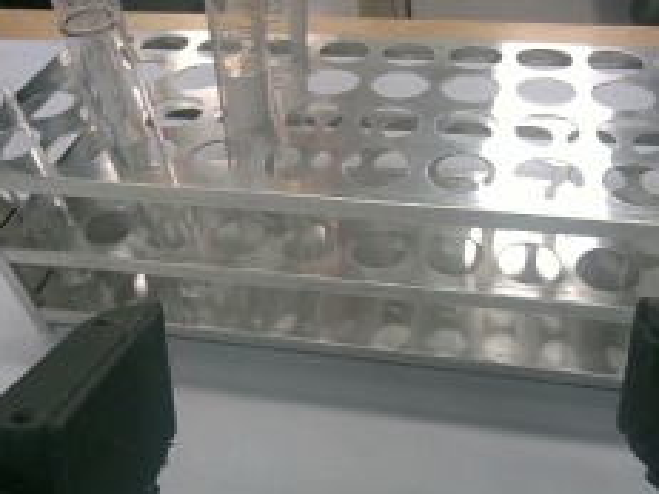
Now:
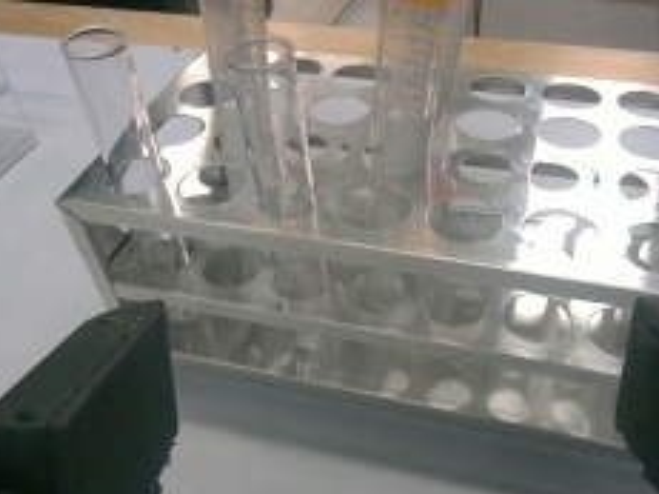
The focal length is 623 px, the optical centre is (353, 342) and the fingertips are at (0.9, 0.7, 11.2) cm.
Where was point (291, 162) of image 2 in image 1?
[137, 118]
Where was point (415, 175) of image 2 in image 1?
[260, 127]
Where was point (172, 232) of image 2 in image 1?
[54, 195]
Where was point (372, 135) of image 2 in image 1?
[222, 95]
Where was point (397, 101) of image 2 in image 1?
[237, 63]
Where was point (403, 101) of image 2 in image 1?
[242, 62]
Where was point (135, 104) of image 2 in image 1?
out of view
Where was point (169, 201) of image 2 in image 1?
[41, 164]
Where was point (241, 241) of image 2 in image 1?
[112, 195]
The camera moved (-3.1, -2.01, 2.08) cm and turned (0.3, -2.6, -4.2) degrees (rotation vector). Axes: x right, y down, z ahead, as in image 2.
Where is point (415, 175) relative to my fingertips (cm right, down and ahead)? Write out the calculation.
Match in image 1: (260, 127)
Lens distortion: small
With the camera's turn undone = (260, 127) rotated by (-0.3, 2.6, 4.2) degrees = (305, 127)
Parallax in x = 305 - 415 = -110 px
Pixels from centre = 305 - 353 = -48 px
Depth = (focal length * move right - pixels from centre * move ahead) / parallax = (623 * (-3.1) - (-48) * 2.08) / (-110) = (-1931.3 - (-99.84)) / (-110) = -1831.46 / (-110) = 16.6 cm
Right of the camera = (x - centre x) * depth / focal length = (415 - 353) * 16.6 / 623 = 1.7 cm
Down from the camera = (y - centre y) * depth / focal length = (175 - 342) * 16.6 / 623 = -4.4 cm
Offset = (right, down, depth) - fingertips = (1.7, -4.4, 16.6) - (0.9, 0.7, 11.2) = (0.8, -5.1, 5.4) cm
Would the fingertips close on that exact spot? no
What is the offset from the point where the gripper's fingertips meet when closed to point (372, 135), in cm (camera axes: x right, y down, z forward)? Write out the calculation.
Match in image 1: (222, 95)
Lens distortion: small
With the camera's turn undone = (222, 95) rotated by (-0.3, 2.6, 4.2) degrees = (270, 93)
Parallax in x = 270 - 372 = -102 px
Pixels from centre = 270 - 353 = -83 px
Depth = (focal length * move right - pixels from centre * move ahead) / parallax = (623 * (-3.1) - (-83) * 2.08) / (-102) = (-1931.3 - (-172.64)) / (-102) = -1758.66 / (-102) = 17.2 cm
Right of the camera = (x - centre x) * depth / focal length = (372 - 353) * 17.2 / 623 = 0.5 cm
Down from the camera = (y - centre y) * depth / focal length = (135 - 342) * 17.2 / 623 = -5.7 cm
Offset = (right, down, depth) - fingertips = (0.5, -5.7, 17.2) - (0.9, 0.7, 11.2) = (-0.4, -6.4, 6.0) cm
Would the fingertips close on that exact spot? no
